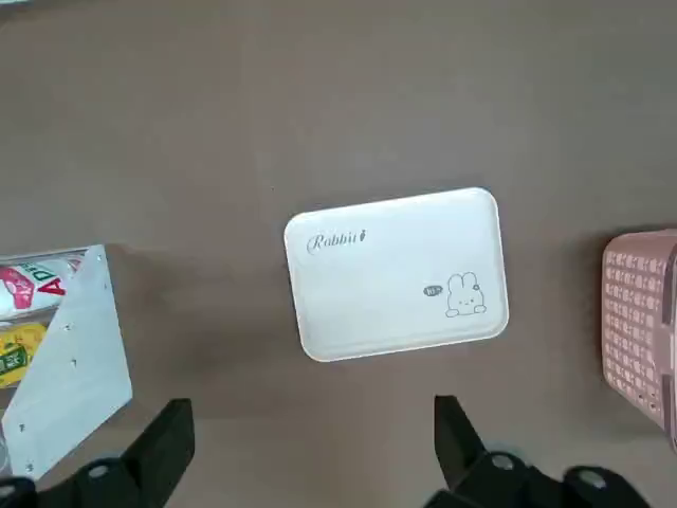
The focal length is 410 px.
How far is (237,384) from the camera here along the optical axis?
2.021ft

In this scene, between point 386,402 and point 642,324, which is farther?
point 386,402

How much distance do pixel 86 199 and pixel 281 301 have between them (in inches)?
12.58

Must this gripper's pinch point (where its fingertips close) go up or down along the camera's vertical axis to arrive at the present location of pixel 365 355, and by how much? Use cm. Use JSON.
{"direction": "down", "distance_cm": 9.2}

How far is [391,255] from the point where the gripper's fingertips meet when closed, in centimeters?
44.8

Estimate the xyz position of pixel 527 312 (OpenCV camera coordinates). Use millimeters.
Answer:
(276, 84, 600)

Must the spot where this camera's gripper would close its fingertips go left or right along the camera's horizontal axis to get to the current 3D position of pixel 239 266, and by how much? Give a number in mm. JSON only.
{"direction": "left", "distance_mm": 138}

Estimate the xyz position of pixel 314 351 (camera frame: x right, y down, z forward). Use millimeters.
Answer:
(-37, 142, 606)

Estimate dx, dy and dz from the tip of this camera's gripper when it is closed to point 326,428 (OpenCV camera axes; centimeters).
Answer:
(-1.2, 20.8, 46.6)

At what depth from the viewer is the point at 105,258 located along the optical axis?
595mm

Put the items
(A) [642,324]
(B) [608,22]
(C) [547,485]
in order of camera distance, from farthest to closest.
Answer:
(B) [608,22], (A) [642,324], (C) [547,485]

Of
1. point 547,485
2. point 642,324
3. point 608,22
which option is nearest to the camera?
point 547,485

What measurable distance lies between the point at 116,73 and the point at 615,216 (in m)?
0.736

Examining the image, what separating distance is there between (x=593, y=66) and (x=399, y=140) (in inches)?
11.28

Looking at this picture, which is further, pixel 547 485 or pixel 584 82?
pixel 584 82

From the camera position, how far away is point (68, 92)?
574 mm

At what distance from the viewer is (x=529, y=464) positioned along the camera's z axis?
24.52 inches

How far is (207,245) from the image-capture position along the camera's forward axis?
0.595m

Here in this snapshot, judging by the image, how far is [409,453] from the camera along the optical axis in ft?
2.048

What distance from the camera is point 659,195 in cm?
57.9

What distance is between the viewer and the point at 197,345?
2.003ft

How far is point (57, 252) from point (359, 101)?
19.17 inches

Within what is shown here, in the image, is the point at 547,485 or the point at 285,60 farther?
the point at 285,60

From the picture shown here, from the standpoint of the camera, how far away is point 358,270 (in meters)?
0.595

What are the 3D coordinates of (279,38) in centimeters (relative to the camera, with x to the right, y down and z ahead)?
(-8.3, -30.1, 56.3)

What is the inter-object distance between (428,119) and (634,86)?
287mm

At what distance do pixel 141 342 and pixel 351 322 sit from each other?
0.317 meters
